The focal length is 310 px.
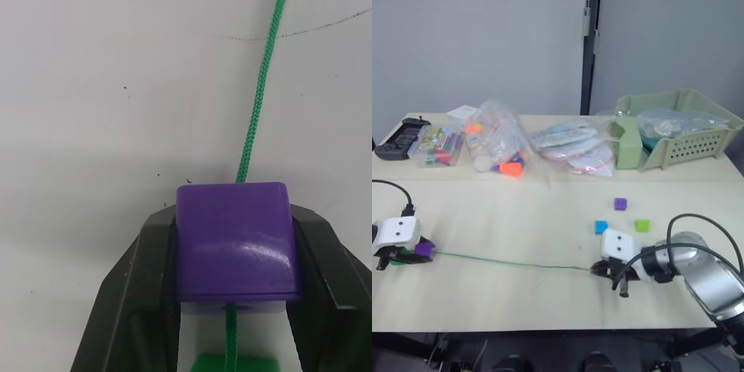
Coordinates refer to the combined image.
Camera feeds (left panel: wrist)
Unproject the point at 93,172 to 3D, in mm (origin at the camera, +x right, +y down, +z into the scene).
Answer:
(-36, -5, 120)

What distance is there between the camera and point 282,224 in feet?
0.238

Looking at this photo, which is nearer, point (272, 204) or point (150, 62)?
point (272, 204)

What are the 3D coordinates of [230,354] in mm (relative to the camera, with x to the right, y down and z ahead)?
(13, 49, 87)

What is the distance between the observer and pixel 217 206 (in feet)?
0.248

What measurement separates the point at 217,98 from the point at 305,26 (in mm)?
42

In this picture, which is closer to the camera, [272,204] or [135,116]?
[272,204]

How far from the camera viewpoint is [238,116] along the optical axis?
10.9 centimetres

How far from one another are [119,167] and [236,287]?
6.8 cm

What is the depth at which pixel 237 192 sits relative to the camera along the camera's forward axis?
76 mm

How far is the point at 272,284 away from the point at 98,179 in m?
0.077

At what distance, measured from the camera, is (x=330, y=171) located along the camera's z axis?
102mm

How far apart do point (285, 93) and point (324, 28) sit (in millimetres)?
29

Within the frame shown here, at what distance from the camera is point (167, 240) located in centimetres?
7.2

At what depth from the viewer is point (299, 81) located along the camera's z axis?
10.7cm

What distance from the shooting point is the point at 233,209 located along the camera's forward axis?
0.245 feet

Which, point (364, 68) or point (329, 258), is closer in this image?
point (329, 258)
